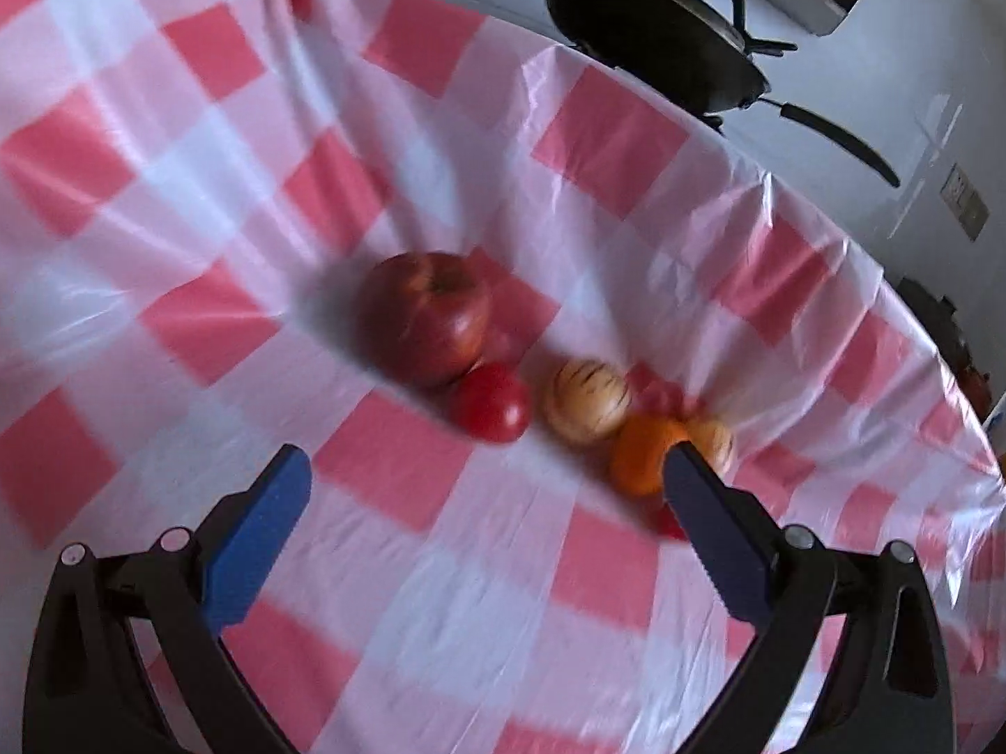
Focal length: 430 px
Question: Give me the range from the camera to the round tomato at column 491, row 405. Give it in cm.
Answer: That's 18.7 cm.

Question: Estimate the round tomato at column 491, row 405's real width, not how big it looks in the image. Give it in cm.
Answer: Maybe 3.6 cm.

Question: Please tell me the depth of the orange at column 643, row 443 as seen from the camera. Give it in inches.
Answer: Close to 7.7 in.

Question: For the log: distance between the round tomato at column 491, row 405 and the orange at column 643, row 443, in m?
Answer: The distance is about 0.078 m.

